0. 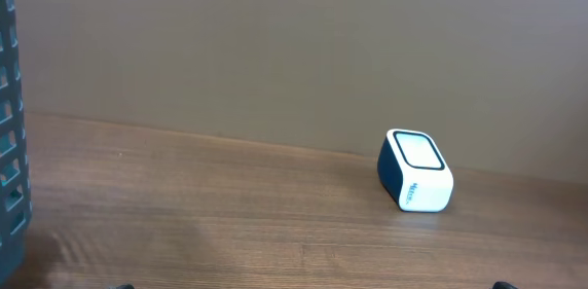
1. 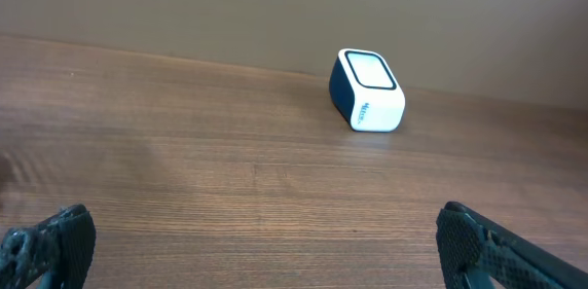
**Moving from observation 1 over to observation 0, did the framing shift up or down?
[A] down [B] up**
B

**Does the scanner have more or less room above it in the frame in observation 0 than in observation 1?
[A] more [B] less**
A

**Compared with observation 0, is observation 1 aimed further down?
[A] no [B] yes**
B

